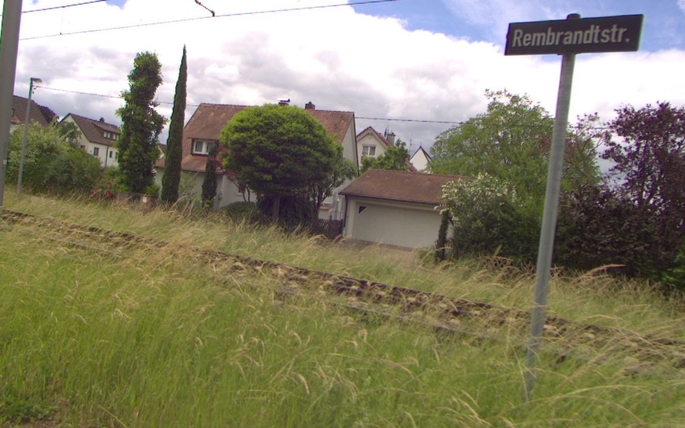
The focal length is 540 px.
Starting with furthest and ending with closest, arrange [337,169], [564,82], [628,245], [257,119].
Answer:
[337,169] > [257,119] > [628,245] > [564,82]

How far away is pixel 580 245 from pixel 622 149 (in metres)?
3.71

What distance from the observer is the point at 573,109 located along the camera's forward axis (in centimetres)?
340

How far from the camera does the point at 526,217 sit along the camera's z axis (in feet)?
63.2

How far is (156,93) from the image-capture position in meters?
30.5

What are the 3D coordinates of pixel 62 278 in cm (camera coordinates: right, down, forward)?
(-289, 65, 531)

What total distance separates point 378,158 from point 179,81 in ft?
65.4

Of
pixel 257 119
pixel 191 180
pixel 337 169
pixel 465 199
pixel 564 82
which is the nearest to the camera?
pixel 564 82

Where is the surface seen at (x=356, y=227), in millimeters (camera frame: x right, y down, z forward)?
(747, 720, 31109)

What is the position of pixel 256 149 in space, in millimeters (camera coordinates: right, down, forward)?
(-3803, -2723, 23245)

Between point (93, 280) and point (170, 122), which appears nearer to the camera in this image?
point (93, 280)

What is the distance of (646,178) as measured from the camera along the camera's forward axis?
18.7 metres

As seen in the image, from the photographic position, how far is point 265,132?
23487 mm

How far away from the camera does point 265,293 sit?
15.0 feet

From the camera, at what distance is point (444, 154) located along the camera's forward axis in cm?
3860

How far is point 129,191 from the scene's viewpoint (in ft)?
96.8

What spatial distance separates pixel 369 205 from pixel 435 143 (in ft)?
38.2

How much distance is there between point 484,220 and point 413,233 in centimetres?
878

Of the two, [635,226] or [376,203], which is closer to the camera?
[635,226]

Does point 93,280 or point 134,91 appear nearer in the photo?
point 93,280

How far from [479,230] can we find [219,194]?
20333 millimetres

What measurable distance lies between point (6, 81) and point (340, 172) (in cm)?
2002

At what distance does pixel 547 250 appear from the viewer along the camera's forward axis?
3405 mm
